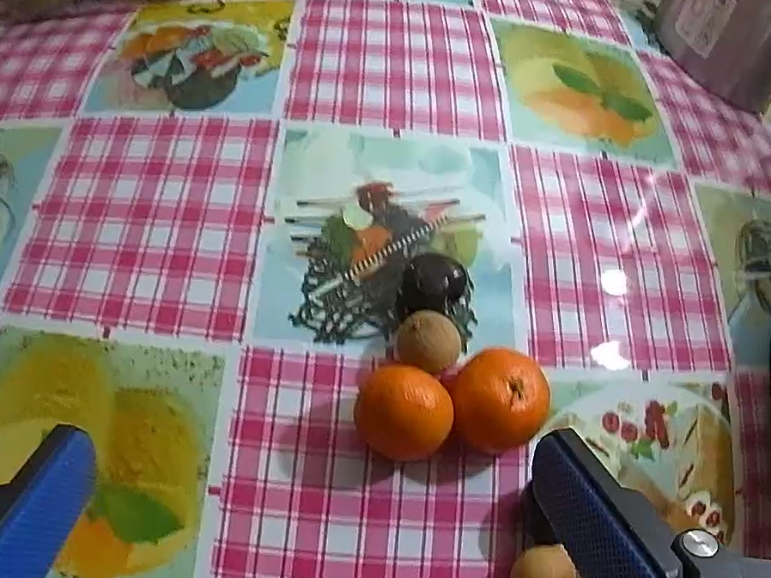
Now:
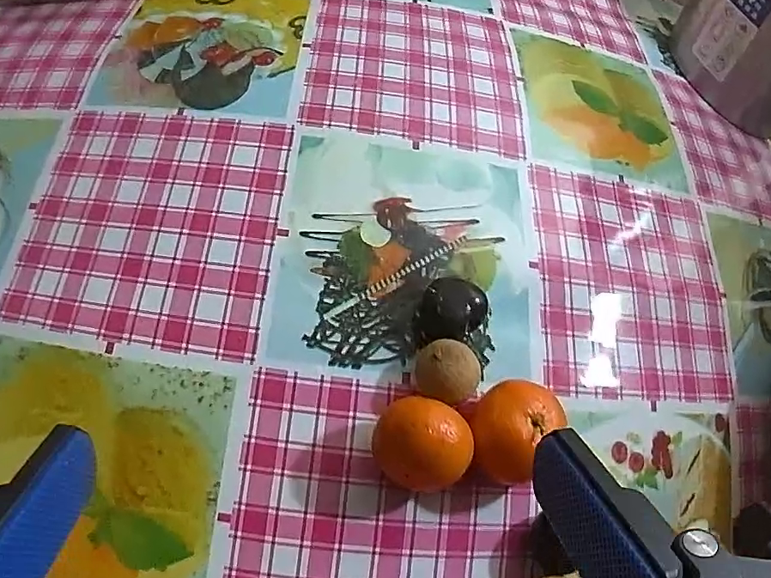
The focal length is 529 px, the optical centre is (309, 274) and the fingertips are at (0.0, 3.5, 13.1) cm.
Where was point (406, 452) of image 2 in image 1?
[385, 420]
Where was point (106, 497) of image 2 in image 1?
[102, 475]
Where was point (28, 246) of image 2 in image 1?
[31, 243]
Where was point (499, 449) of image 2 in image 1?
[480, 416]
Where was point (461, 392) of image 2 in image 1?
[441, 363]
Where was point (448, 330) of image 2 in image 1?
[428, 304]
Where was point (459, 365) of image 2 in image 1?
[438, 336]
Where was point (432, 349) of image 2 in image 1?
[411, 321]
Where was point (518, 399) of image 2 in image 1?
[496, 366]
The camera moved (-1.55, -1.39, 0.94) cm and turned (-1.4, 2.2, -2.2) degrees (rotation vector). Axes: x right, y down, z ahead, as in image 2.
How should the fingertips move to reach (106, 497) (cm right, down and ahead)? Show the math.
Match in image 1: (102, 475)
Lens distortion: too large to triangulate
Estimated depth ≈ 18.3 cm
Right of the camera ≈ -8.0 cm
Down from the camera ≈ 8.7 cm
Offset = (right, down, depth) - fingertips = (-8.0, 8.7, 18.3) - (0.0, 3.5, 13.1) = (-8.0, 5.2, 5.2) cm
Would the fingertips close on that exact spot? no
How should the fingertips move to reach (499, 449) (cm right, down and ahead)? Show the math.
Match in image 1: (480, 416)
Lens distortion: too large to triangulate
Estimated depth ≈ 17.2 cm
Right of the camera ≈ 6.7 cm
Down from the camera ≈ 6.2 cm
Offset = (right, down, depth) - fingertips = (6.7, 6.2, 17.2) - (0.0, 3.5, 13.1) = (6.7, 2.7, 4.1) cm
Would the fingertips close on that exact spot? no
